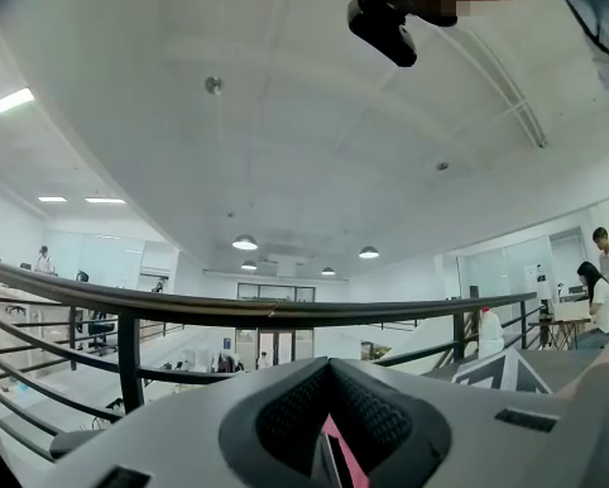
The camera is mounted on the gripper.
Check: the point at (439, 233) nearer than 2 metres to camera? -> Nope
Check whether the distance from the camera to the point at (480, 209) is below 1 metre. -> Nope
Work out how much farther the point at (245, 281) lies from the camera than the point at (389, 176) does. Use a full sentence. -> Depth-wise, the point at (245, 281) exceeds the point at (389, 176) by 2.80 metres.
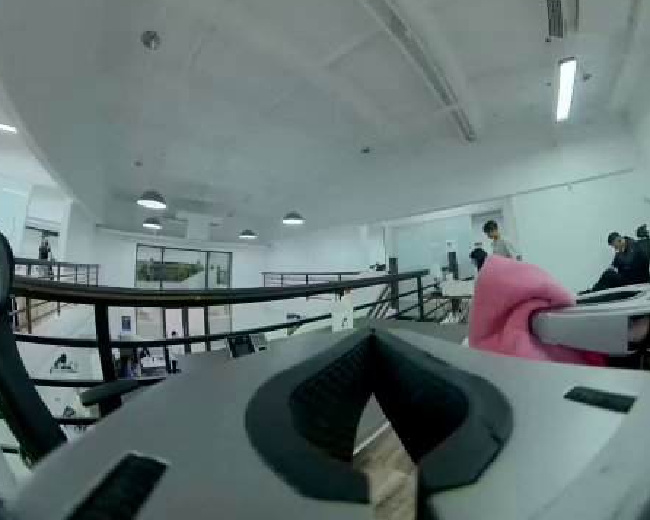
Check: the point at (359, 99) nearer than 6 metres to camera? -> Yep
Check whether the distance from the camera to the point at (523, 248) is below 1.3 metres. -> Nope
